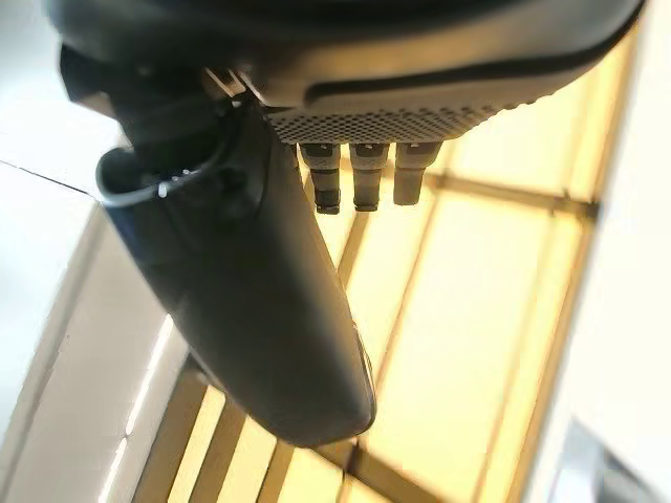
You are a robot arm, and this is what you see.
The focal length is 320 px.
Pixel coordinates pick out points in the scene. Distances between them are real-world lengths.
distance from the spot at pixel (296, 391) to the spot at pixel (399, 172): 9.9 cm
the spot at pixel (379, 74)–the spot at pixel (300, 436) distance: 9.2 cm
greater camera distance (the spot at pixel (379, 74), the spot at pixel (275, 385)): the spot at pixel (275, 385)
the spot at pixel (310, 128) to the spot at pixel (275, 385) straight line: 6.3 cm
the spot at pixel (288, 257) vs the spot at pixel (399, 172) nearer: the spot at pixel (288, 257)
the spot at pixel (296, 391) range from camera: 7.9 cm
